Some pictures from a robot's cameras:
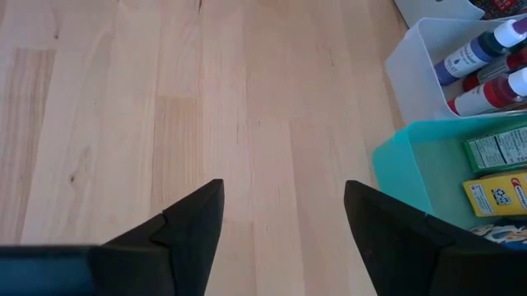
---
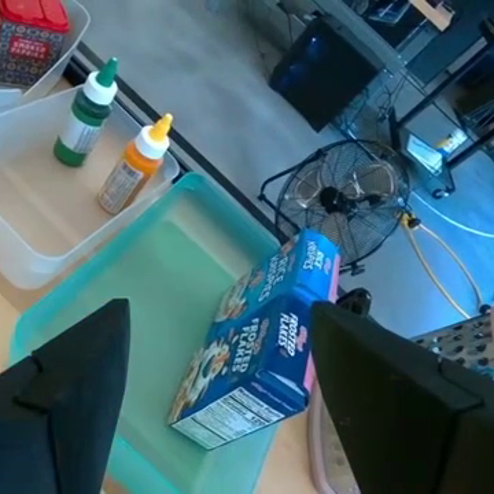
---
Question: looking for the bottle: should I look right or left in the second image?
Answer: left

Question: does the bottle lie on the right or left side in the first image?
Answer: right

